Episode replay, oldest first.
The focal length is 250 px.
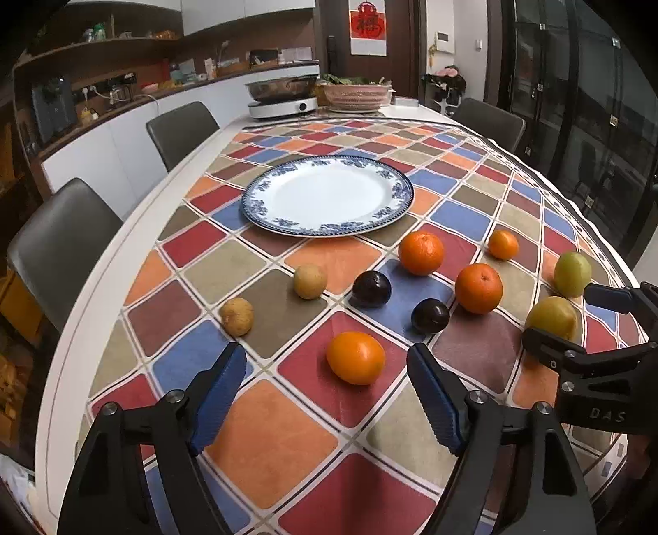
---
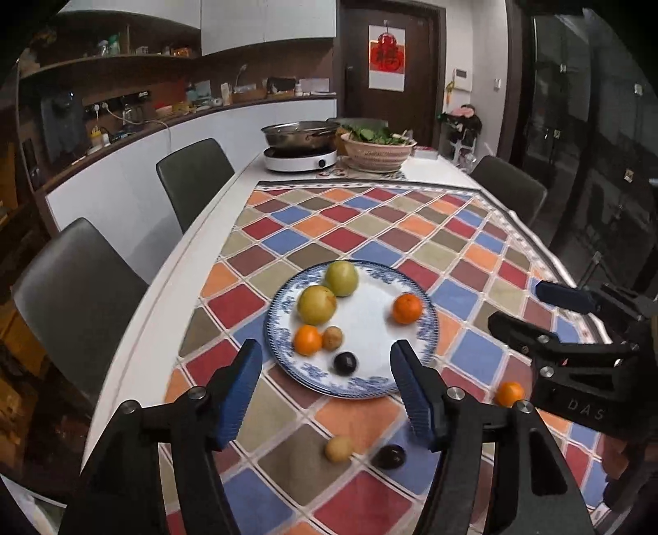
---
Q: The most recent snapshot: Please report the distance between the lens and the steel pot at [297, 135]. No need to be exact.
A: 66 centimeters from the camera.
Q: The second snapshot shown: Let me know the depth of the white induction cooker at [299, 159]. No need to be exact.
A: That's 69 centimeters.
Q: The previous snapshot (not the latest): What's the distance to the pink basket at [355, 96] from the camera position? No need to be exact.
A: 64 centimeters, roughly.
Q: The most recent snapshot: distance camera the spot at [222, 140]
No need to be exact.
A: Close to 154 centimeters.
